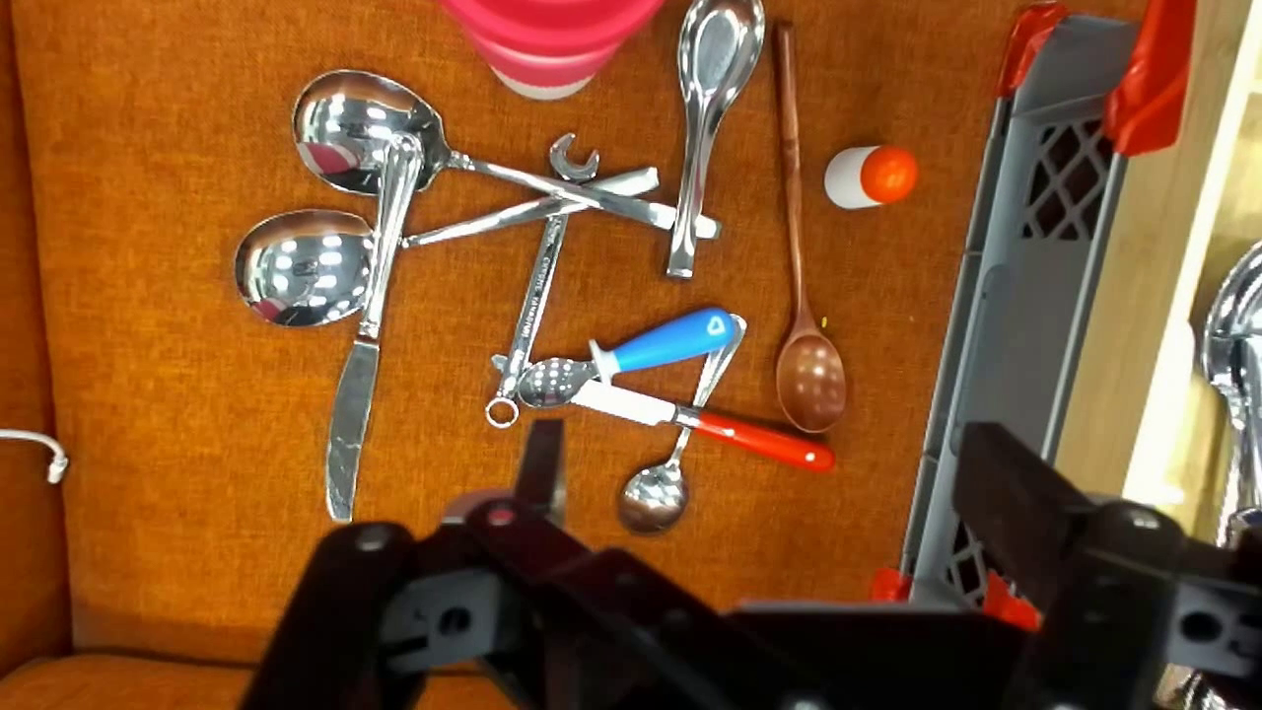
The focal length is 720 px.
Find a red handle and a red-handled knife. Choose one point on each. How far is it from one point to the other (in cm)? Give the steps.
Red handle: pixel (782, 447), depth ≈ 44.6 cm
Red-handled knife: pixel (602, 397), depth ≈ 44.1 cm
Gap across the image ≈ 11.5 cm
Depth gap = 44.6 - 44.1 = 0.5 cm
Total distance = √(gap across the image² + depth gap²) = √(11.5² + 0.5²) = 11.5 cm
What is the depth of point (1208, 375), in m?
0.331
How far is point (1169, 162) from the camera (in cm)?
31.1
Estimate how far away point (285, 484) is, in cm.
44.2
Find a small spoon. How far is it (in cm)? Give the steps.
Pixel: (808, 363)
Edges: (777, 82), (816, 432)
Size in pixels = √((816 - 777)² + (432 - 82)²) = 352 px
True size ≈ 21.1 cm
Distance = focal length · true size / size in pixels = 720 · 21.1 / 352 = 43.2 cm
